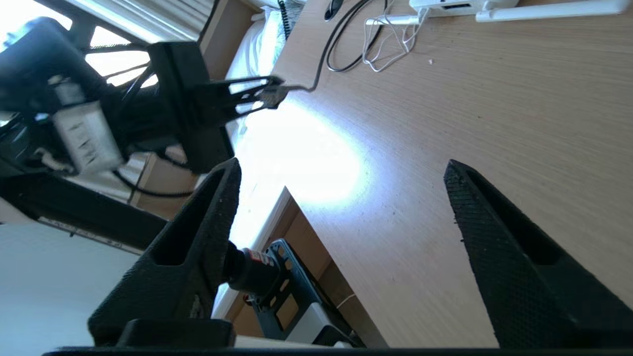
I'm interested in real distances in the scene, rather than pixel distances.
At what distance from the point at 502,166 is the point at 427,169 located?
0.333 ft

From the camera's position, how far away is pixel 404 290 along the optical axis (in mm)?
408

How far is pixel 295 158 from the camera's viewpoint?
76.7cm

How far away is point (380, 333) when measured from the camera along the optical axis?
0.416m

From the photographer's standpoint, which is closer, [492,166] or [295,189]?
[492,166]

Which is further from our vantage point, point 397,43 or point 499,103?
point 397,43

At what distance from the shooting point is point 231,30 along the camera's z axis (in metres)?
2.163

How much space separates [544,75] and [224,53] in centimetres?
220.9

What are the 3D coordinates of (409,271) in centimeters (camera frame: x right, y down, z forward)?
(11.7, 11.9, 41.2)

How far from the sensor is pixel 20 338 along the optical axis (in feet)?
4.992

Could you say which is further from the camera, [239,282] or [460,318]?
[239,282]

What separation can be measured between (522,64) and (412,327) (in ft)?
1.101

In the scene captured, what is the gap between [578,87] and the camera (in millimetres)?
314

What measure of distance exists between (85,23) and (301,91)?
1.968 meters

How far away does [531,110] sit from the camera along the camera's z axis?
34.6cm

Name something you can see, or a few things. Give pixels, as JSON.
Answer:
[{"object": "ethernet cable", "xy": [335, 39]}, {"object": "loose white cord", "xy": [390, 45]}]

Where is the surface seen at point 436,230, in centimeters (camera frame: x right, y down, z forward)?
(14.7, 6.4, 39.8)

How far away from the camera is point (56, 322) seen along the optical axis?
165.2 centimetres
